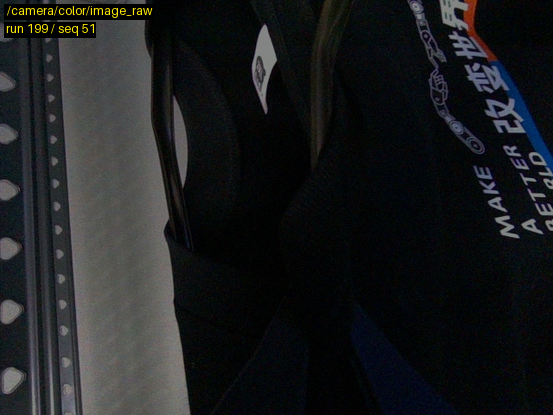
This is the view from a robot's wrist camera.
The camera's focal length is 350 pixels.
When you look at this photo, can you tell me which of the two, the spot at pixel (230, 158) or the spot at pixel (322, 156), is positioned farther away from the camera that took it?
spot at pixel (230, 158)
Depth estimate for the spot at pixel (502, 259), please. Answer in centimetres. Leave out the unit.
20.0
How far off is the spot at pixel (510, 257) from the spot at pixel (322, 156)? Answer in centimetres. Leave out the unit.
18.8
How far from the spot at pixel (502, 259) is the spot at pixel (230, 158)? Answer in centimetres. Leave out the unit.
17.0
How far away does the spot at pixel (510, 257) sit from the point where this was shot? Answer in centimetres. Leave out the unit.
20.1
